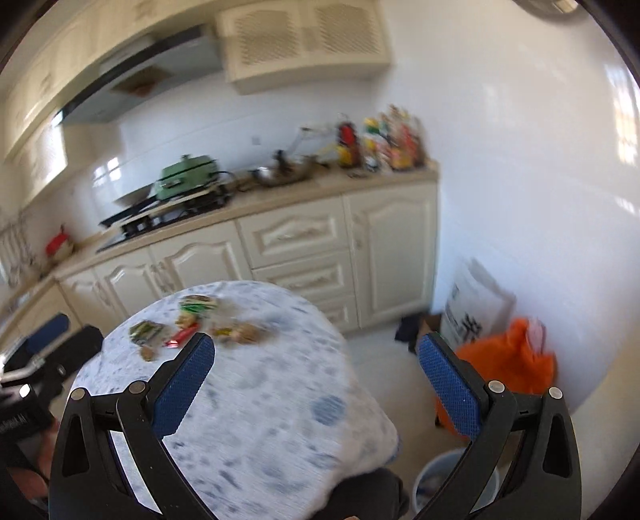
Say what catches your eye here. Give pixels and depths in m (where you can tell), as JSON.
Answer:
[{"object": "grey bin", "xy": [435, 485]}, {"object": "orange bag", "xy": [508, 364], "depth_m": 0.480}, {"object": "desk", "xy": [279, 400], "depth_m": 0.263}]

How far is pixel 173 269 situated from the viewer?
2.891 feet

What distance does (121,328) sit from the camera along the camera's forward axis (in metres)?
0.437

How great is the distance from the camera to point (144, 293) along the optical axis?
0.909 metres

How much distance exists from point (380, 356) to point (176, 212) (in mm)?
1179

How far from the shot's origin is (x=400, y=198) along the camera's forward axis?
888 mm

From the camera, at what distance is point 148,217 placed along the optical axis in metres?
0.924

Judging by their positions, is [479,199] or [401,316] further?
[401,316]

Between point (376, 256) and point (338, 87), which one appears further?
point (338, 87)

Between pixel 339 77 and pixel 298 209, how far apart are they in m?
0.848

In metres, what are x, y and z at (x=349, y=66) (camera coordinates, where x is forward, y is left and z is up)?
(0.867, -0.162, 0.906)

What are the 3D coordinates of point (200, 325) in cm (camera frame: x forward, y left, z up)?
(41.0, 20.8, -11.6)

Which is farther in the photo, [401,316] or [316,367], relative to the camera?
[401,316]

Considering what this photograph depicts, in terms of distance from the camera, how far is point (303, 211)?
2.825 feet

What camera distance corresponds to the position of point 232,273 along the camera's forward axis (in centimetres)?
93.1

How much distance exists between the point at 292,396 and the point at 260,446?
7.6 centimetres

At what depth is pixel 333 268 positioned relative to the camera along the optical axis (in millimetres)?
988

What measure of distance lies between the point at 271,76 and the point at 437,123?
735mm
